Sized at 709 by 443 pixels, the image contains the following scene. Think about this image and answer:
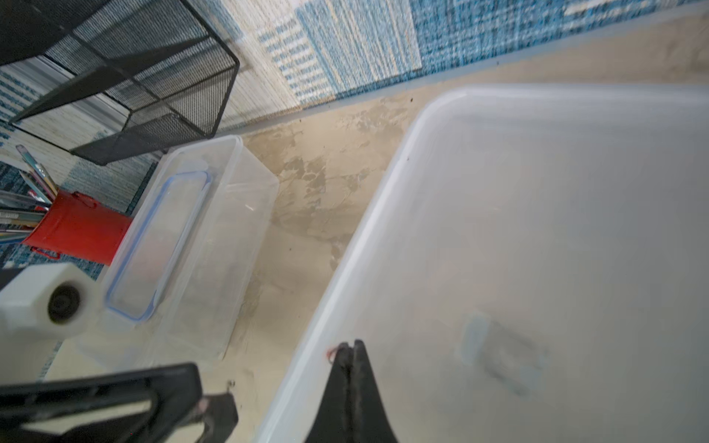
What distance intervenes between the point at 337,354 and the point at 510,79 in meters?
0.302

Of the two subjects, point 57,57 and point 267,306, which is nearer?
point 267,306

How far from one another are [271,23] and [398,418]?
434 millimetres

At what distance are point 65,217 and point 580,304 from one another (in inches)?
26.90

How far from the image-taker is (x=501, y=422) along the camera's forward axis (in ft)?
0.538

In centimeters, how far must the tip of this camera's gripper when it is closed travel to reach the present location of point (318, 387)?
7.1

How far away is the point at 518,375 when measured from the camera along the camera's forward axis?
168 millimetres

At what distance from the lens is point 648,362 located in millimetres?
146

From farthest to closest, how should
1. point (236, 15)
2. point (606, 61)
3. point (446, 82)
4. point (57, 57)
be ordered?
point (57, 57)
point (236, 15)
point (446, 82)
point (606, 61)

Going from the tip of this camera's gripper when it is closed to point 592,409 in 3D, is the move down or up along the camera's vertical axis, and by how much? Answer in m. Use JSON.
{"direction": "down", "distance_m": 0.055}

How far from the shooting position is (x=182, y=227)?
41.9 cm

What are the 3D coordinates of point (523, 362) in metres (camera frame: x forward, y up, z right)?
(0.170, -0.090, 0.118)

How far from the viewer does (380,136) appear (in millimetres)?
311

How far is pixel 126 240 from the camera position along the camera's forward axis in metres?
0.466

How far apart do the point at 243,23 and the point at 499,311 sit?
0.435 meters

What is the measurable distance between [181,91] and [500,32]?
48.7 centimetres

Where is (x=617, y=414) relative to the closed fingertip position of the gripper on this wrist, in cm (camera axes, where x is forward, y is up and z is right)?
(4.8, -5.4, 15.3)

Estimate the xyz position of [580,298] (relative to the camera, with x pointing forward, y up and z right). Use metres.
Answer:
(0.170, -0.050, 0.156)

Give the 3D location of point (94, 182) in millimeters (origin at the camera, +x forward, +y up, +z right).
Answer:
(550, 76, -565)

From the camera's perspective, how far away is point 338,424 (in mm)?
62

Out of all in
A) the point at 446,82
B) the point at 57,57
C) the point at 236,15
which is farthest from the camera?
the point at 57,57

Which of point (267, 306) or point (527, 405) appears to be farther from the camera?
point (267, 306)

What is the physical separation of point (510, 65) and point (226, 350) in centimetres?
42.5

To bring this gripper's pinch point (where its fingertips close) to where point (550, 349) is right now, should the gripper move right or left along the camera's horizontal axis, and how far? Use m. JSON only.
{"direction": "right", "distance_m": 0.133}

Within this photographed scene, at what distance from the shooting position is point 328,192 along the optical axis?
0.314 meters

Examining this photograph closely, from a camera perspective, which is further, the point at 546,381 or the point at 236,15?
the point at 236,15

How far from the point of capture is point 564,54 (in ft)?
0.801
